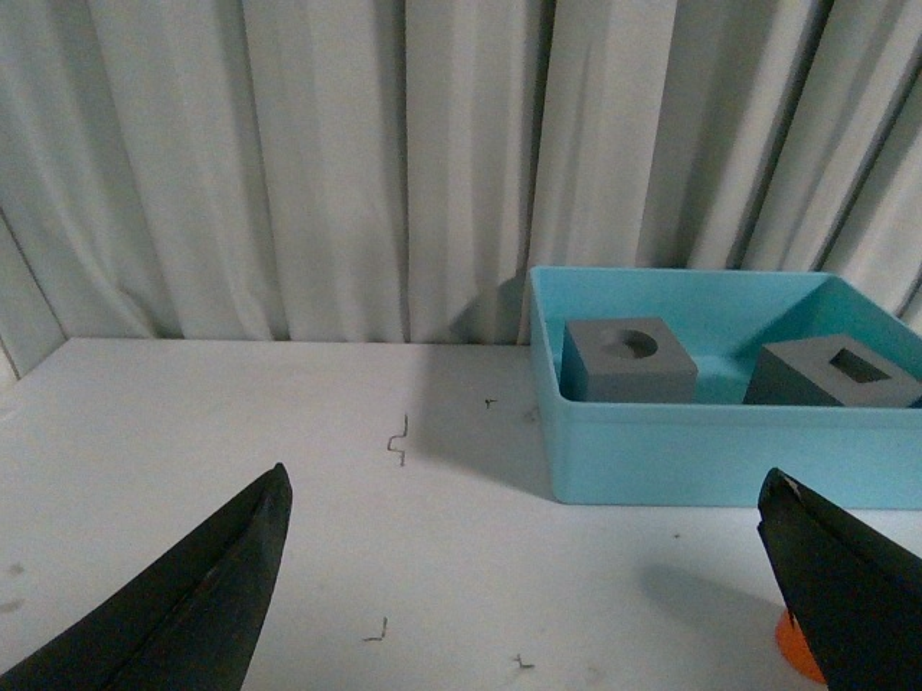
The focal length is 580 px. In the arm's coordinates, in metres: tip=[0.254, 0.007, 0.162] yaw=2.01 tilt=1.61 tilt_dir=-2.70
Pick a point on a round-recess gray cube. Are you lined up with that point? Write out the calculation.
Round-recess gray cube: pixel (630, 367)
Going straight down, the gripper lands: below the picture
Gap right in the picture ≈ 0.131 m
Gap up in the picture ≈ 0.311 m
Picture right, in the arm's axes = (cos(yaw), sin(yaw)) = (cos(2.01), sin(2.01)) = (-0.425, 0.905)
Picture up, in the arm's axes = (-sin(yaw), cos(yaw)) = (-0.905, -0.425)
Move = gap right × picture right + gap up × picture up = 0.131 × (-0.425, 0.905) + 0.311 × (-0.905, -0.425) = (-0.337, -0.014) m
New position = tip + move = (0.254, 0.007) + (-0.337, -0.014) = (-0.083, -0.007) m
Distance to move = √((-0.337)² + (-0.014)²) = 0.337 m
Lined up (within 0.02 m)? 0.337 ≥ 0.02, so no
